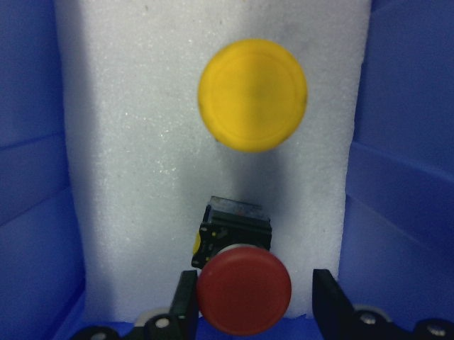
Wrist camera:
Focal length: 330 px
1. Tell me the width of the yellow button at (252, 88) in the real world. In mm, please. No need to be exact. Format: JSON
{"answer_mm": 38}
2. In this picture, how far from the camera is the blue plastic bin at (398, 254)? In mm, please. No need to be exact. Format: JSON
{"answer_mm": 153}
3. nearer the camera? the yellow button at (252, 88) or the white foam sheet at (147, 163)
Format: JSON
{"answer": "yellow button"}
